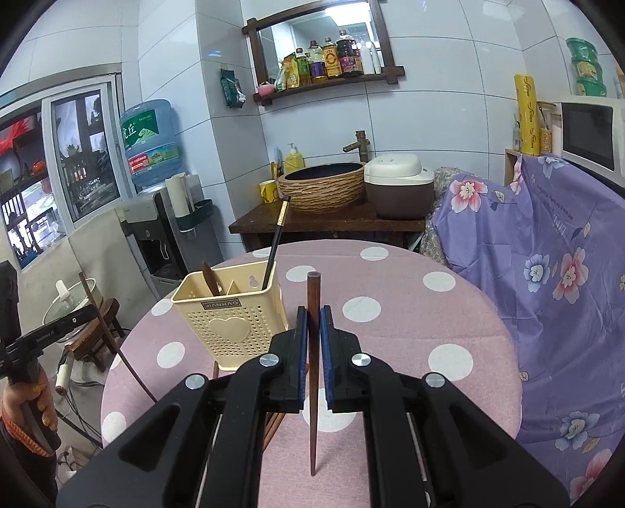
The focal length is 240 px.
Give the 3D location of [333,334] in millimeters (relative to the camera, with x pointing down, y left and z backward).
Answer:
(35, -8, -97)

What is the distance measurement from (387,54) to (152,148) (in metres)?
1.11

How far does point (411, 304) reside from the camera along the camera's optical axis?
406 mm

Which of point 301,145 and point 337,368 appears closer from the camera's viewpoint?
point 337,368

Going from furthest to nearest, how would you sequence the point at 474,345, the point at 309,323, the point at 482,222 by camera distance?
1. the point at 482,222
2. the point at 474,345
3. the point at 309,323

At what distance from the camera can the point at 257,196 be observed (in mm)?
1197

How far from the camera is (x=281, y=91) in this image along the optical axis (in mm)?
976

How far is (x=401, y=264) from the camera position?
524 mm

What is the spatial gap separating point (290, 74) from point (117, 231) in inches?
44.83

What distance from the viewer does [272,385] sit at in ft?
0.23

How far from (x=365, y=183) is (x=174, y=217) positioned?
2.520 feet

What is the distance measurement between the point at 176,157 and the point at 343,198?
2.501 feet

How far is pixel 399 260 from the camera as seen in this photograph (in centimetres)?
54.0

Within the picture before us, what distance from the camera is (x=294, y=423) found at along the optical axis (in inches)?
9.87

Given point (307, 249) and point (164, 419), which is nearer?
point (164, 419)

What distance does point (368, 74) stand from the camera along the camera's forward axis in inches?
32.42

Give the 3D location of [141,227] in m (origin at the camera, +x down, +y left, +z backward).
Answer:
(-0.114, 0.785, -0.891)

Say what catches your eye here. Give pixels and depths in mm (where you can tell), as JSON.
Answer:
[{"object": "holder", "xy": [230, 324], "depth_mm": 286}, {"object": "rice cooker", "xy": [398, 183], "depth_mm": 658}, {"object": "purple flowered cloth", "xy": [547, 254]}]
